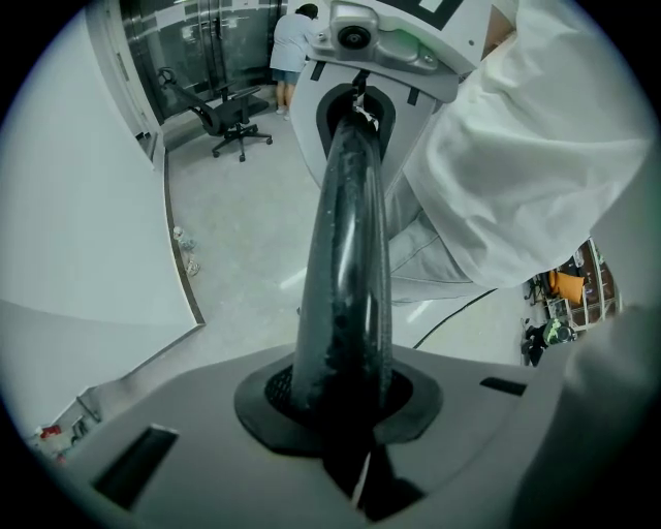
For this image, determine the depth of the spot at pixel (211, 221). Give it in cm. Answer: 100.8
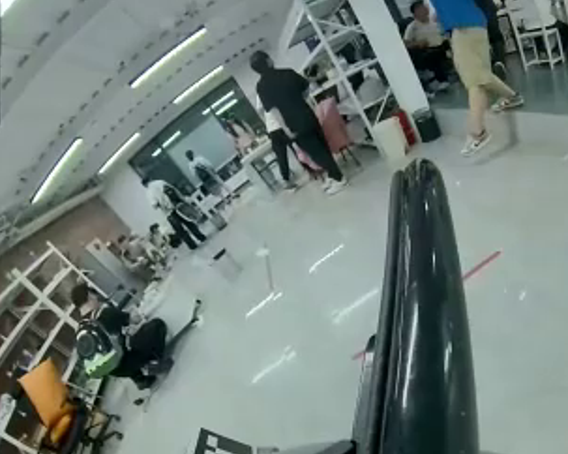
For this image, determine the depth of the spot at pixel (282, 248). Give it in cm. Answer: 285.8
